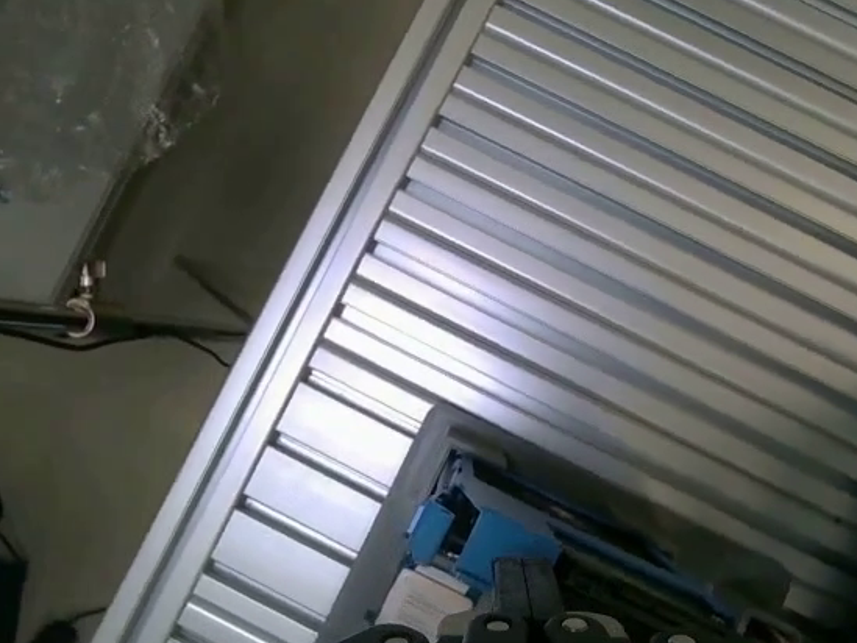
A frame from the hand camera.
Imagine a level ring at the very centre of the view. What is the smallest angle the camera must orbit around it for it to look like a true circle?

7°

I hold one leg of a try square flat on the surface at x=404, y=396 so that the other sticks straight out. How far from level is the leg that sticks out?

90°

